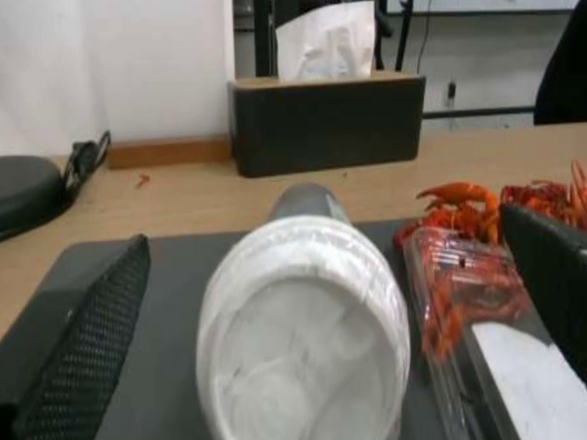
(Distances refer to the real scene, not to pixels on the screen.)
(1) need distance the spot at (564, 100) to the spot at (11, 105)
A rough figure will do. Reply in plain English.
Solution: Measured in 3D, the distance from the spot at (564, 100) to the spot at (11, 105) is 183cm.
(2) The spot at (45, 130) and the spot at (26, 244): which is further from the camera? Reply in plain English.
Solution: Of the pair the spot at (45, 130) and the spot at (26, 244), the one farther out is the spot at (45, 130).
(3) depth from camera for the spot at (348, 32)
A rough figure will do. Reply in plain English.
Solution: In camera coordinates, the spot at (348, 32) has a depth of 53cm.
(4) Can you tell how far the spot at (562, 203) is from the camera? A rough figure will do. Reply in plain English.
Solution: The image puts the spot at (562, 203) at a depth of 36cm.
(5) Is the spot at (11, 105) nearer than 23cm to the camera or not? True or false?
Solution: False
